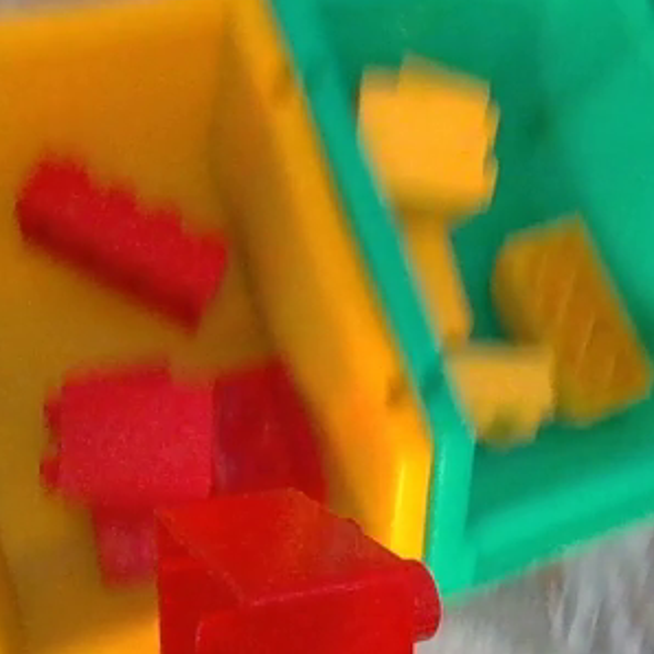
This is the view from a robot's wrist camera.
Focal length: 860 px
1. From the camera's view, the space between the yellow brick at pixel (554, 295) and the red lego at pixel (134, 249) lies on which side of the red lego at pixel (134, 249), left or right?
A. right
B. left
A
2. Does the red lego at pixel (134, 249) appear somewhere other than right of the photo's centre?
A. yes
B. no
A
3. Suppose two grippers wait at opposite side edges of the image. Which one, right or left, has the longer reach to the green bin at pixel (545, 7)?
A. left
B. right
A
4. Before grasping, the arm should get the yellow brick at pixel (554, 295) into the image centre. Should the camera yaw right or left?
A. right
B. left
A
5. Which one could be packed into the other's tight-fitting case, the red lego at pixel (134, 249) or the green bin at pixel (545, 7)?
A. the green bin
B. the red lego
B
